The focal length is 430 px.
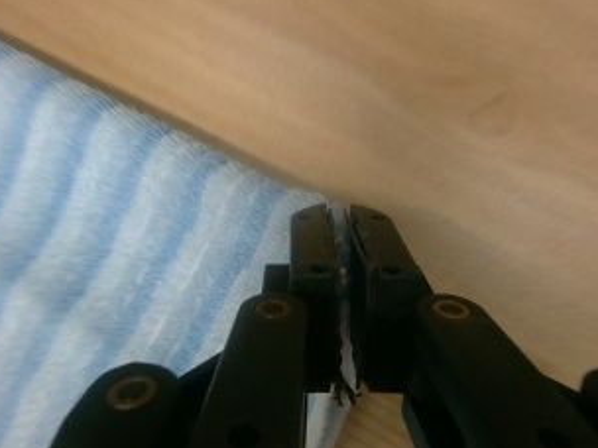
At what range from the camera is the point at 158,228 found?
11.5 cm

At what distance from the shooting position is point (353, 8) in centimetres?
13.4

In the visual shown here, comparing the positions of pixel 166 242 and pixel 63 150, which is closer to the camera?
pixel 166 242

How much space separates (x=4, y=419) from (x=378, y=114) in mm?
145

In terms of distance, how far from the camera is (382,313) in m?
0.076

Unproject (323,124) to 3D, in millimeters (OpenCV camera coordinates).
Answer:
(7, -30, 131)

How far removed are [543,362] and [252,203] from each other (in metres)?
0.091

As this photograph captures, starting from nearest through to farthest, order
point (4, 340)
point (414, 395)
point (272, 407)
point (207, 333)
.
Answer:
1. point (272, 407)
2. point (414, 395)
3. point (207, 333)
4. point (4, 340)

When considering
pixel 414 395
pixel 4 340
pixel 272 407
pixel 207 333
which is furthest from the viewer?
pixel 4 340

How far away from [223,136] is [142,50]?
4.1 cm

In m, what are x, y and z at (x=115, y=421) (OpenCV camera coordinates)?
(-0.022, 0.024, 0.051)

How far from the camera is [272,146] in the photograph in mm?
131

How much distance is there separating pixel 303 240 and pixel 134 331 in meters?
0.053

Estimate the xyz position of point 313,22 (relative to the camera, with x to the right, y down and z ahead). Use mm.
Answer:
(5, -64, 135)

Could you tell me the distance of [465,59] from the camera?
130 mm

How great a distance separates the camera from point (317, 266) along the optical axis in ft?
0.261

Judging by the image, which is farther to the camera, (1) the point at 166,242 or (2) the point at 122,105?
(2) the point at 122,105

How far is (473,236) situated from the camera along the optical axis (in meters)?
0.124

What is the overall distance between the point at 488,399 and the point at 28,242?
13.6 cm

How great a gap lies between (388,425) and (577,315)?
6.1 centimetres

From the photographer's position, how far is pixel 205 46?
0.136 metres

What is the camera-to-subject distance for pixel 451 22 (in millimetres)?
132
